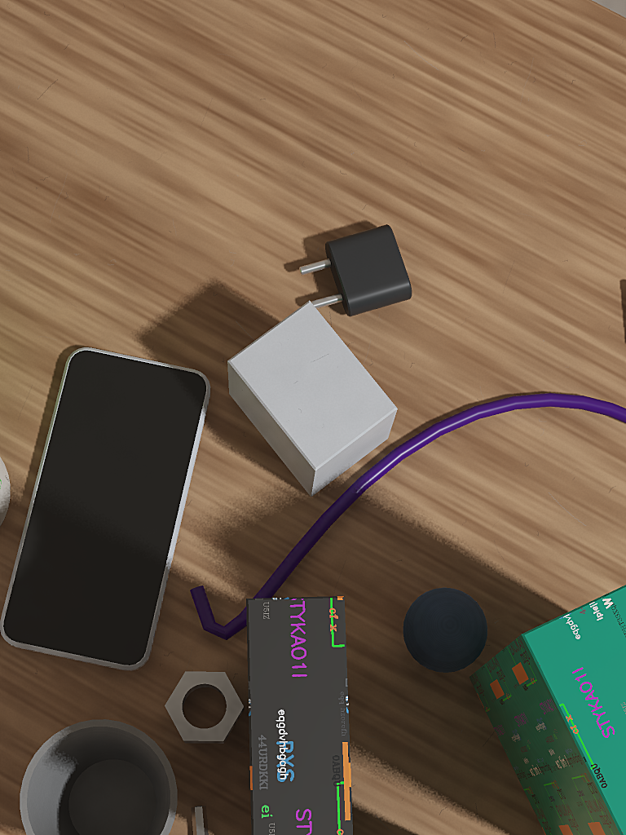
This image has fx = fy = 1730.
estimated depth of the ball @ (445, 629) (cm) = 79.7
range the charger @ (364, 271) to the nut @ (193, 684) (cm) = 22.0
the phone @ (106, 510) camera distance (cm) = 83.7
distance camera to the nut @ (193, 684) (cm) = 80.9
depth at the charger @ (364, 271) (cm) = 86.1
